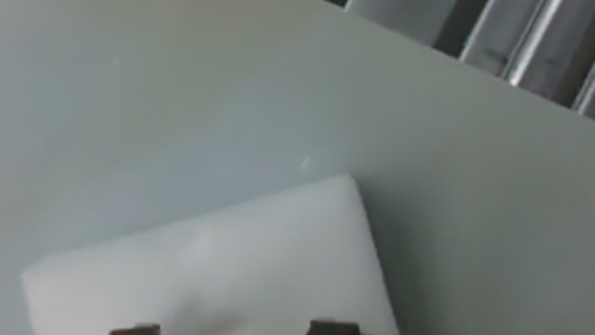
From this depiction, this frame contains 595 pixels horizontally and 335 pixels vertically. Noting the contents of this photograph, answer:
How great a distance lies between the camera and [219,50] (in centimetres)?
29.5

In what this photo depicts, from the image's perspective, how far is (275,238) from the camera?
27.6 centimetres

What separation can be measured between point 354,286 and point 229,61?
0.080 meters

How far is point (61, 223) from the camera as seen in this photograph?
0.976 ft

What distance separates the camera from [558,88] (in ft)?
0.988

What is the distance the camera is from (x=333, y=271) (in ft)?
0.901

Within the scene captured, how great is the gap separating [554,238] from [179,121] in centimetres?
12.3

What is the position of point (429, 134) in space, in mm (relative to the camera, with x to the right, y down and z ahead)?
(42, -11, 299)

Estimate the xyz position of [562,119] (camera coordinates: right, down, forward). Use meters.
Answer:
(0.083, -0.015, 0.300)

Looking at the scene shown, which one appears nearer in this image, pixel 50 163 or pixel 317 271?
pixel 317 271

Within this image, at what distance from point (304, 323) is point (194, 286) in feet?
0.109

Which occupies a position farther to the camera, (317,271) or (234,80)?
(234,80)

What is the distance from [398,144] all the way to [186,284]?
80 millimetres

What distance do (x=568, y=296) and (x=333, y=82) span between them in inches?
3.90

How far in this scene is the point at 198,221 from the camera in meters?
0.283

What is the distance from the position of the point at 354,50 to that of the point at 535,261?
87 mm

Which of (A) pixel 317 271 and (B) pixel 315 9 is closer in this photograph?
(A) pixel 317 271

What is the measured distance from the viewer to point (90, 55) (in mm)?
294

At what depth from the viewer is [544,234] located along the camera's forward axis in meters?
0.302

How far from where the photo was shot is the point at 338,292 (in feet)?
0.902

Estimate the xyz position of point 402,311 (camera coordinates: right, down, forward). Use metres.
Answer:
(0.033, 0.045, 0.303)
